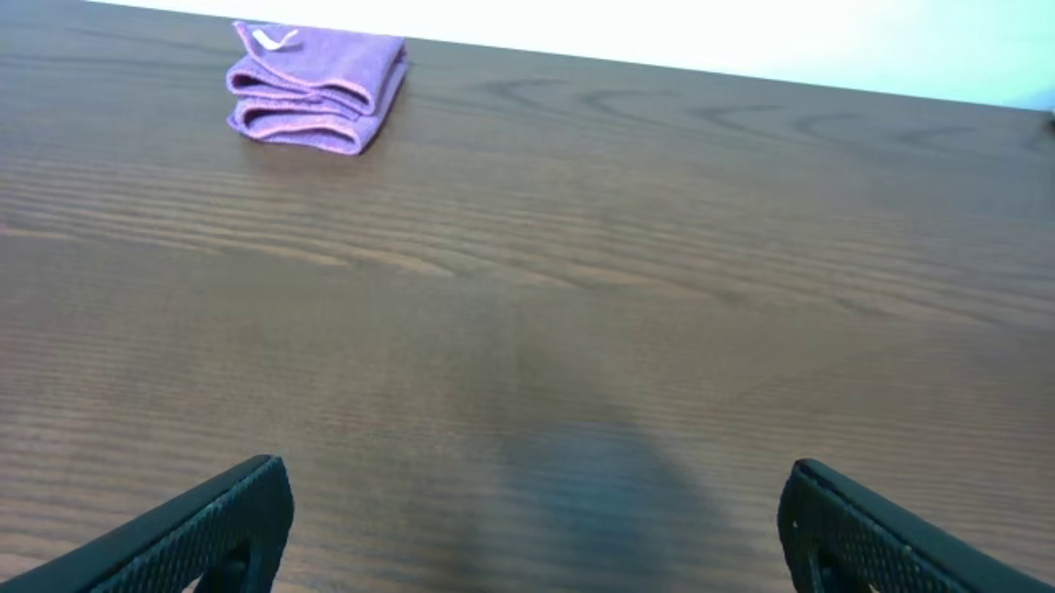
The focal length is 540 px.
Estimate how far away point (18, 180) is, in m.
0.342
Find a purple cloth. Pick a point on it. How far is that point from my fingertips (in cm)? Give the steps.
Where the fingertips would meet: pixel (526, 487), depth ≈ 9.5 cm
Purple cloth: pixel (317, 88), depth ≈ 37.8 cm
Forward = object depth − fingertip depth = 37.8 − 9.5 = 28.3 cm
Right of the fingertips ≈ -15.2 cm
Down from the fingertips ≈ -18.3 cm
Total distance = √(forward² + right² + down²) = √(28.3² + (-15.2)² + (-18.3)²) = 37.0 cm
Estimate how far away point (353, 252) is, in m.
0.324
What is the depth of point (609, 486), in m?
0.236
